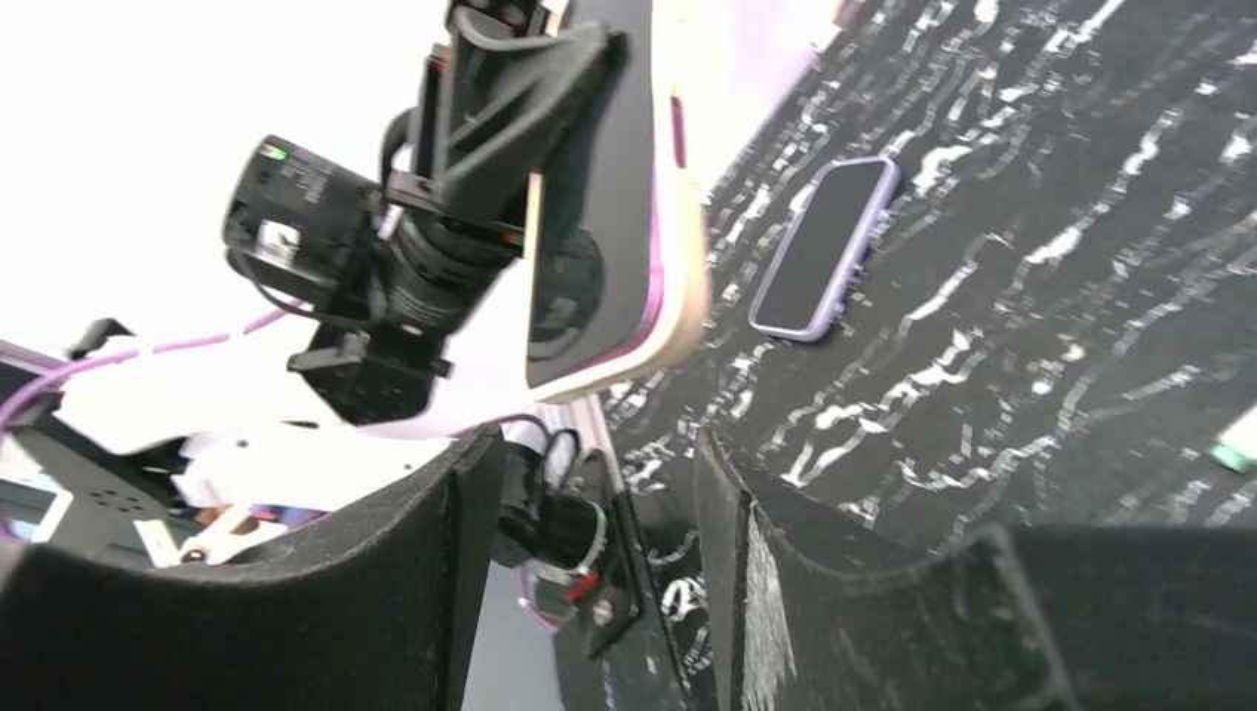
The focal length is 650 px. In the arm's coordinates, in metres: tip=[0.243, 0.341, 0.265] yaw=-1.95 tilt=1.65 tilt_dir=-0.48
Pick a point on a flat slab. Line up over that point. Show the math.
Flat slab: pixel (821, 245)
Where the gripper would land: (1078, 684)
Gap right in the image ≈ -0.016 m
Gap up in the image ≈ 0.321 m
Image right, in the arm's axes = (cos(yaw), sin(yaw)) = (cos(-1.95), sin(-1.95)) = (-0.370, -0.929)
Image up, in the arm's axes = (-sin(yaw), cos(yaw)) = (0.929, -0.370)
Move = gap right × image right + gap up × image up = -0.016 × (-0.370, -0.929) + 0.321 × (0.929, -0.370) = (0.304, -0.104) m
New position = tip + move = (0.243, 0.341) + (0.304, -0.104) = (0.547, 0.237) m
Length of the move = √(0.304² + (-0.104)²) = 0.321 m
Already lined up (within 0.02 m)? 0.321 ≥ 0.02, so no
